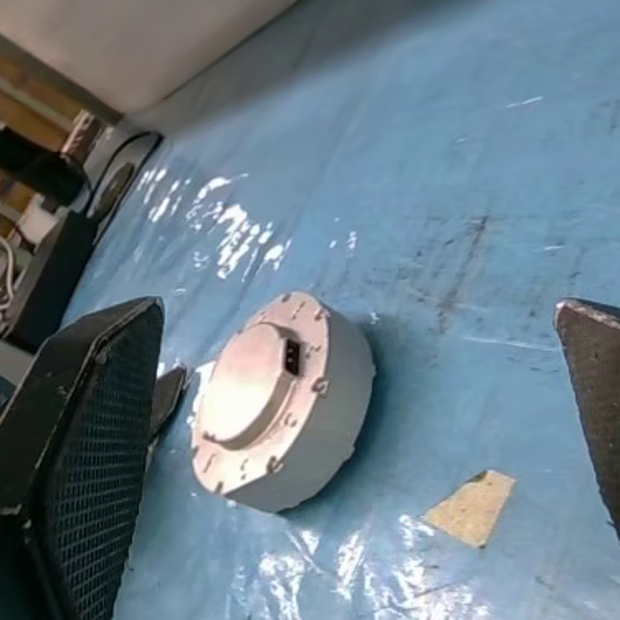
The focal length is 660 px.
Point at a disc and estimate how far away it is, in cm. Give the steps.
Location: (275, 399)
Endpoints: (245, 505), (319, 301)
Size in pixels = sqrt((319 - 245)**2 + (505 - 301)**2) = 217 px
Physical size ~ 8.8 cm
Depth = focal length * physical size / size in pixels = 660 * 8.8 / 217 = 26.8 cm
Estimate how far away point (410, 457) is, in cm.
24.2
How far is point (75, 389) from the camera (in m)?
0.07
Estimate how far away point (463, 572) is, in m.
0.20
